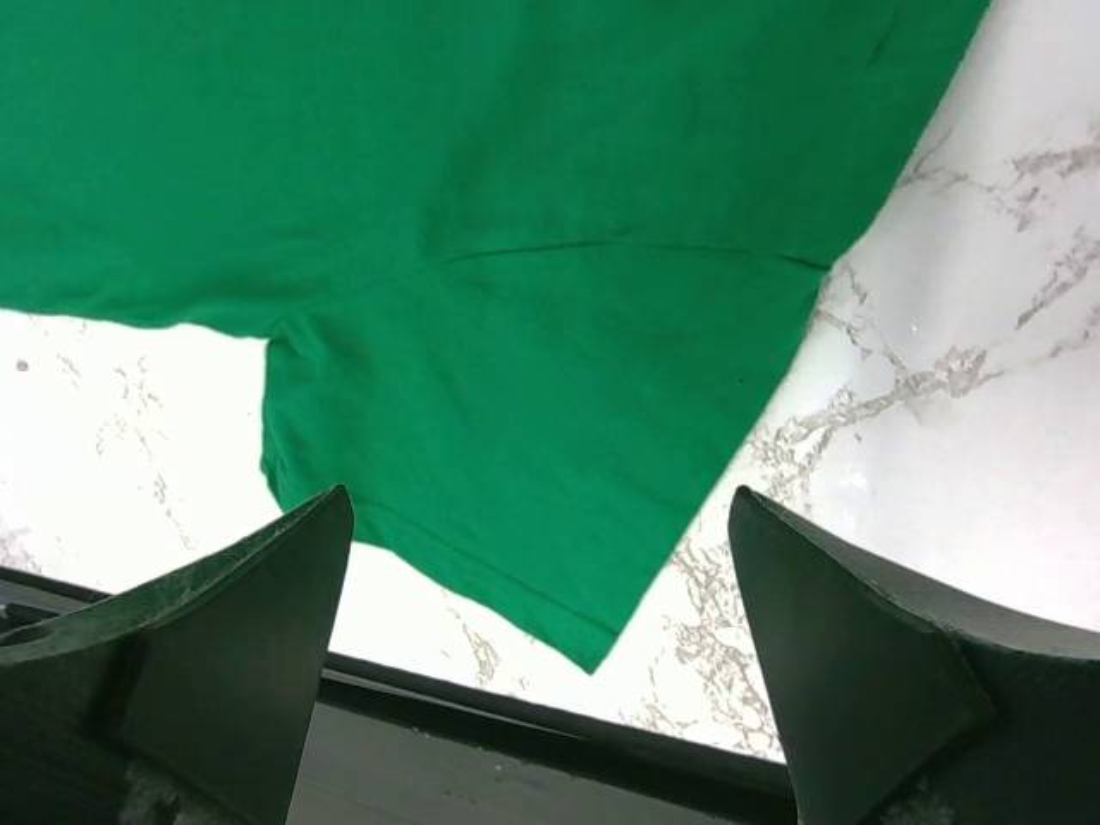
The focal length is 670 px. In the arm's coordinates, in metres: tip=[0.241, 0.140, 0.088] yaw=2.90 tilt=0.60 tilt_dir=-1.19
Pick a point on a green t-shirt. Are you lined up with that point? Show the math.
Green t-shirt: at (525, 236)
Spot straight below the gripper: (629, 395)
Offset right in the picture ≈ -0.032 m
Offset up in the picture ≈ 0.049 m
Picture right, in the arm's axes = (cos(yaw), sin(yaw)) = (cos(2.90), sin(2.90)) = (-0.971, 0.239)
Picture up, in the arm's axes = (-sin(yaw), cos(yaw)) = (-0.239, -0.971)
Move = offset right × picture right + offset up × picture up = -0.032 × (-0.971, 0.239) + 0.049 × (-0.239, -0.971) = (0.019, -0.055) m
Goal = tip + move = (0.241, 0.140) + (0.019, -0.055) = (0.260, 0.085) m
Length of the move = √(0.019² + (-0.055)²) = 0.058 m
Lined up (within 0.02 m)? 0.058 ≥ 0.02, so no
